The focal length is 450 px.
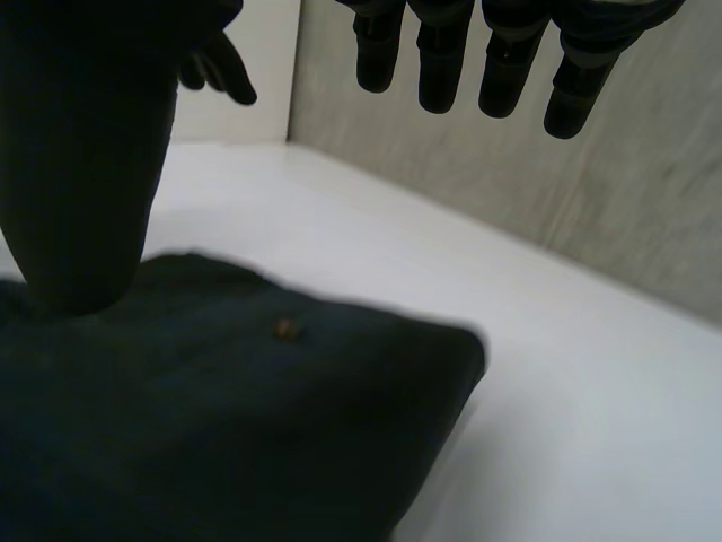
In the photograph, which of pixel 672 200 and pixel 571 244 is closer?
pixel 672 200

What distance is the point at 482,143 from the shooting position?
0.653m

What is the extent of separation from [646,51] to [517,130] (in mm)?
167

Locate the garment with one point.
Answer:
(227, 429)

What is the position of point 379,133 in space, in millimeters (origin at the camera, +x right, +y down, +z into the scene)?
(39, -233, 777)

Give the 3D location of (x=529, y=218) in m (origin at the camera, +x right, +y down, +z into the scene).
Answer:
(0.246, -0.070, 0.633)

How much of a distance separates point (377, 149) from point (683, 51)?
447 millimetres

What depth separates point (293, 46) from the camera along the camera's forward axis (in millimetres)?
840

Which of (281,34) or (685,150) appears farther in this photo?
(281,34)

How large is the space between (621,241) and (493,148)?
21.2cm

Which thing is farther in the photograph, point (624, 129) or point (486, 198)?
point (486, 198)

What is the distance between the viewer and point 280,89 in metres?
0.862

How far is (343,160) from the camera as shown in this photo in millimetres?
852

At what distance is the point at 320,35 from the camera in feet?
2.657

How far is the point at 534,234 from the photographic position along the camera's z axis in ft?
2.078

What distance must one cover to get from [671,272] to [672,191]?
0.097 m

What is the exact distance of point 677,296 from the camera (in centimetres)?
52.9

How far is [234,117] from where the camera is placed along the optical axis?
0.818 metres
